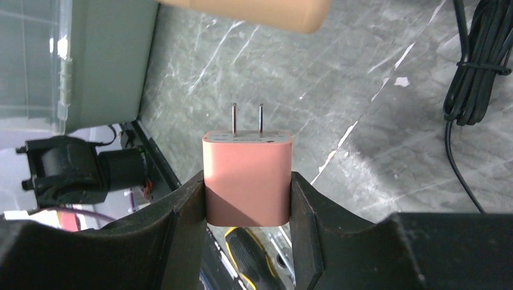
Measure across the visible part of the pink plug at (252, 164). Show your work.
Physical size ≈ 4.1 cm
Endpoints: (203, 164), (291, 164)
Size in the image = 291 - 203 = 88 px
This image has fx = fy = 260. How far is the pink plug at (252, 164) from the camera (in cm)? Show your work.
Distance = focal length × physical size / size in the image = 260 × 4.1 / 88 = 12.1 cm
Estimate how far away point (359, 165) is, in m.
0.186
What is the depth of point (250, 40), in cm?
24.9
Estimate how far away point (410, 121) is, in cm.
16.1
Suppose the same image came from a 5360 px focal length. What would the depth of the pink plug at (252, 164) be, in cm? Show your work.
Distance = focal length × physical size / size in the image = 5360 × 4.1 / 88 = 249.7 cm
